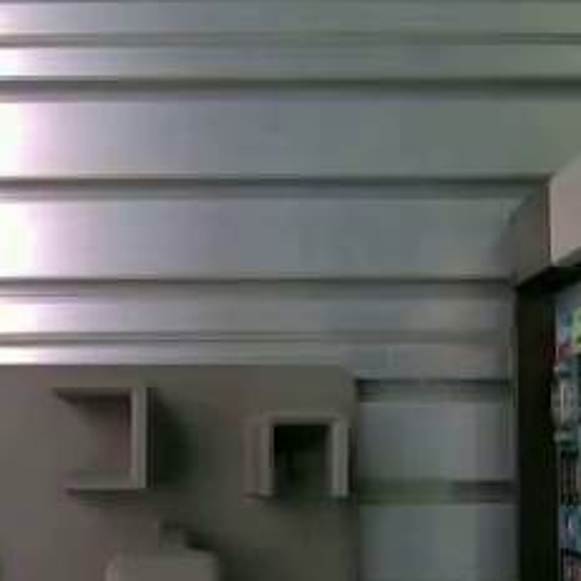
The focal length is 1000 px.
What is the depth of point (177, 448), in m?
0.382
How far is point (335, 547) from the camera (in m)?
0.382
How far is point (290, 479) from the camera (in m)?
0.371
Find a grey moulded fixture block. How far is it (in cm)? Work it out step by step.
Location: (295, 446)
Edge pixels: (247, 456), (348, 456)
Apparent span = 348 - 247 = 101 px
True span ~ 3.4 cm
Depth = focal length * true span / apparent span = 1000 * 3.4 / 101 = 33.7 cm
